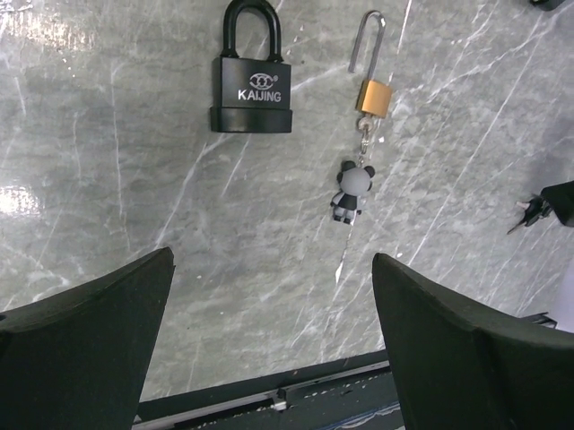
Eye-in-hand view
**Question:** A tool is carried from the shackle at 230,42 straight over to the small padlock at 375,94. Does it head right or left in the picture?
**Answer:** right

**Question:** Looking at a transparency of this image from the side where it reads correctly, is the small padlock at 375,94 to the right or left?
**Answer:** right

